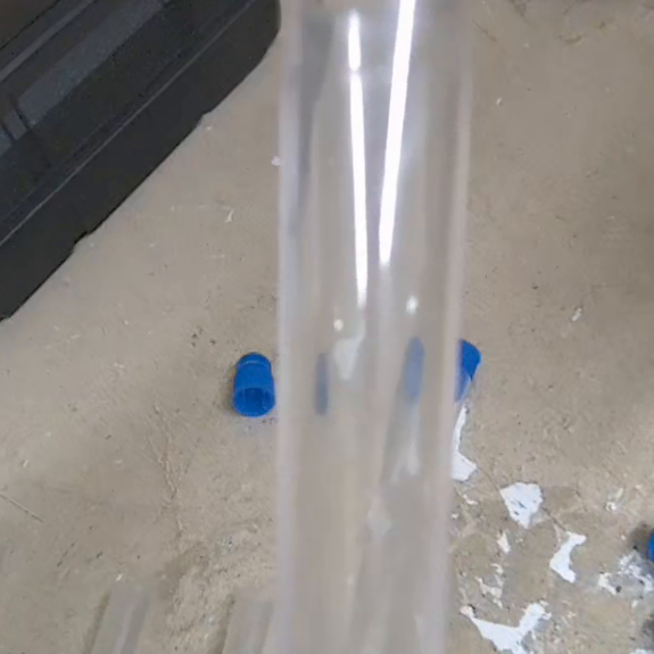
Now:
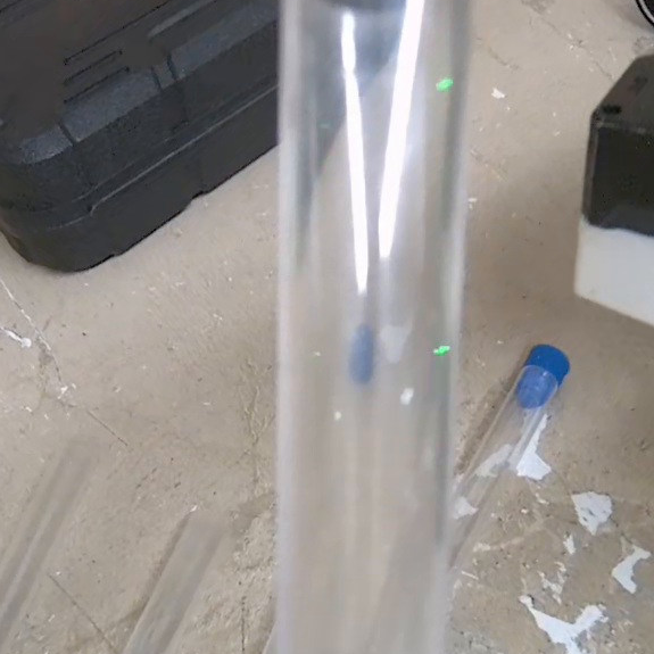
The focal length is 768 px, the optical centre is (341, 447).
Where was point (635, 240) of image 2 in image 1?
moved
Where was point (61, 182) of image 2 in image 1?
out of view
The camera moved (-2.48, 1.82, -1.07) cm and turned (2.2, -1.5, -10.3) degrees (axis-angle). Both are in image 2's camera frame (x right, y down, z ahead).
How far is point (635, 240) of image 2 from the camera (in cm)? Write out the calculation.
Same point in image 1: it moved, so can't triangulate
Depth ≈ 17.2 cm
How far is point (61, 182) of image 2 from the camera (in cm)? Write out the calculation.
Same point in image 1: out of view, so can't triangulate
Depth ≈ 30.9 cm
